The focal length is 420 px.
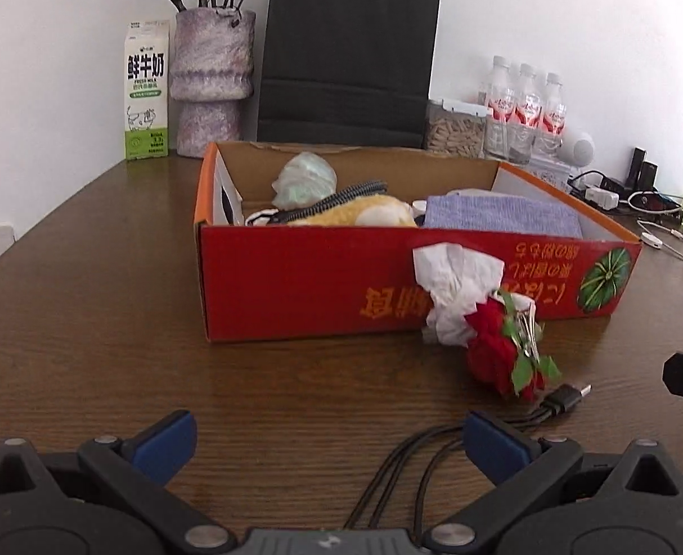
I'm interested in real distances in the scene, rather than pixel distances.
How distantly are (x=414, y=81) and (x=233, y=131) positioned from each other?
29.2 centimetres

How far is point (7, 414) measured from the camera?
156 mm

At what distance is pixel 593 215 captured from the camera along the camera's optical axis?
0.33 metres

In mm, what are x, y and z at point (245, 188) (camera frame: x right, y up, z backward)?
(-96, 91, -411)

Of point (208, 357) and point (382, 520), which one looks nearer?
point (382, 520)

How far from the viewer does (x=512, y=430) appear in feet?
0.36

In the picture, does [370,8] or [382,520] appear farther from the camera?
[370,8]

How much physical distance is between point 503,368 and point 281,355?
0.388 feet

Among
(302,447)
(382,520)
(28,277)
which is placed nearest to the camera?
(382,520)

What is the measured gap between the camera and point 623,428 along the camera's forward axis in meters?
0.19

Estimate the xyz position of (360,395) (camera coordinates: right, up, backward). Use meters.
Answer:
(0.010, -0.059, -0.206)

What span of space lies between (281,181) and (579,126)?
70.9 cm

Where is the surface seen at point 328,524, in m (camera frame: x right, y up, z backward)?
(-0.004, -0.094, -0.140)

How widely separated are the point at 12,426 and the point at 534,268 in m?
0.32

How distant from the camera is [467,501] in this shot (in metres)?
0.15

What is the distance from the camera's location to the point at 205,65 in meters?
0.54

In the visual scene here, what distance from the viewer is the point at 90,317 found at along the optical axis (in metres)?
0.24

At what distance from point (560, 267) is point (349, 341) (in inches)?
6.04

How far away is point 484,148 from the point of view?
63.8 cm

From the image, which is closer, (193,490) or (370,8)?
(193,490)

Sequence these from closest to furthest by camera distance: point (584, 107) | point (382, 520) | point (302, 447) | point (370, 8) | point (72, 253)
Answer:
point (382, 520)
point (302, 447)
point (72, 253)
point (370, 8)
point (584, 107)

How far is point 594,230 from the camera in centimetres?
32.8

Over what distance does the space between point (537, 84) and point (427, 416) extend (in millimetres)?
734
